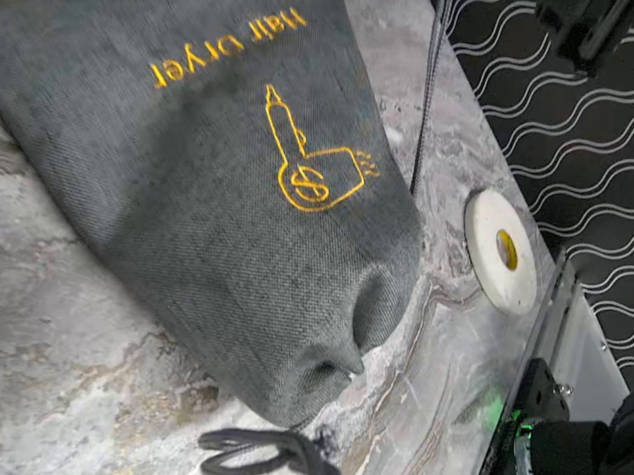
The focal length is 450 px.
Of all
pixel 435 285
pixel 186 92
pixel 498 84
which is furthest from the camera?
pixel 498 84

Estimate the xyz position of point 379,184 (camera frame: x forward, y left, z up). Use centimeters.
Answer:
(22.9, -3.2, 2.5)

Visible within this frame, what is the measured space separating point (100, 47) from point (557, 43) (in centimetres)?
24.5

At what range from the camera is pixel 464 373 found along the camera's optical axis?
14.46 inches

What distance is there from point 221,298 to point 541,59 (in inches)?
20.12

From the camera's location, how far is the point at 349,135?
0.769 ft

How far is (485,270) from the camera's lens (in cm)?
42.2

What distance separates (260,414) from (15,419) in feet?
0.30

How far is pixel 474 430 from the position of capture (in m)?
0.36

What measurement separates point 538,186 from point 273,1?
1.523ft

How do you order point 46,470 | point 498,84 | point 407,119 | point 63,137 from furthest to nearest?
point 498,84, point 407,119, point 63,137, point 46,470

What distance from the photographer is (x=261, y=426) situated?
9.07 inches

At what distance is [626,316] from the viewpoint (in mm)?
585

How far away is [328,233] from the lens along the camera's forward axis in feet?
0.64

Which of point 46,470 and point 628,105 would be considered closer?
point 46,470

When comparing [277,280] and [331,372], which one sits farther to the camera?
[331,372]

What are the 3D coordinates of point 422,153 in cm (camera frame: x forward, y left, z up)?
(42.1, -9.7, 7.2)

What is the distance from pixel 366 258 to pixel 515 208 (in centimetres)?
39.5

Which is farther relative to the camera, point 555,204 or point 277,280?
point 555,204

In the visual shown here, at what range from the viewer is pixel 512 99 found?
572mm

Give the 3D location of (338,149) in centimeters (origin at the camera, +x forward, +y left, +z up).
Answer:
(22.5, -1.1, 4.0)

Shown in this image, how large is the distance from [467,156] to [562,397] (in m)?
0.25

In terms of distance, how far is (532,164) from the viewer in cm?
58.6
